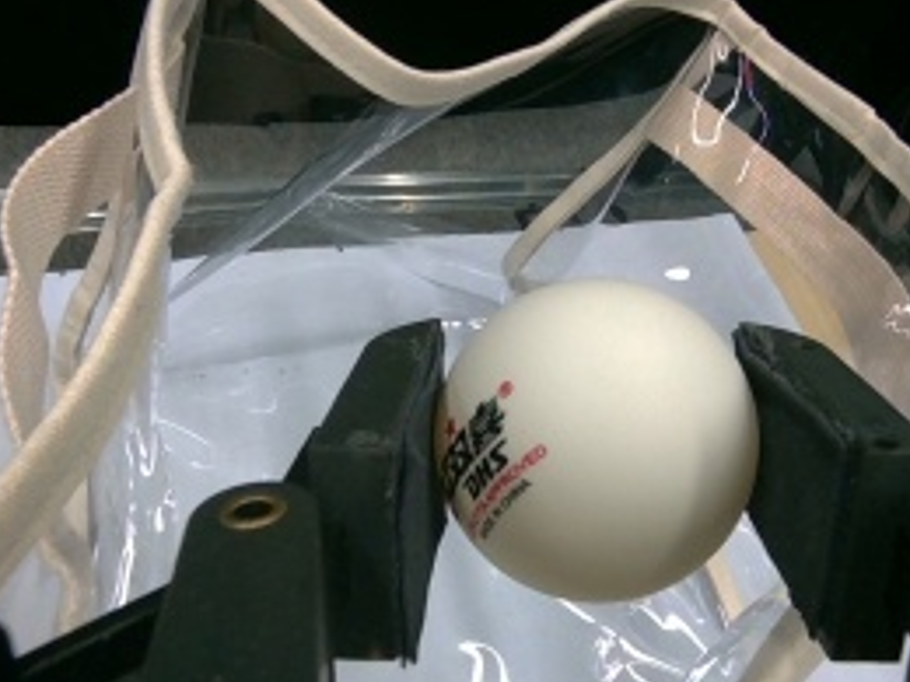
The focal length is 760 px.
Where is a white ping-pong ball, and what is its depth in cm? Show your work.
Position in the image: (596, 403)
Opposite edges: (596, 281), (596, 599)
Size in pixels = 599 - 281 = 318 px
Actual size ~ 3.7 cm
Depth = focal length * actual size / size in pixels = 760 * 3.7 / 318 = 8.8 cm
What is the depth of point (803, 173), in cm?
28.6
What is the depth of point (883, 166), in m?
0.246
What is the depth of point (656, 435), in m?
0.081
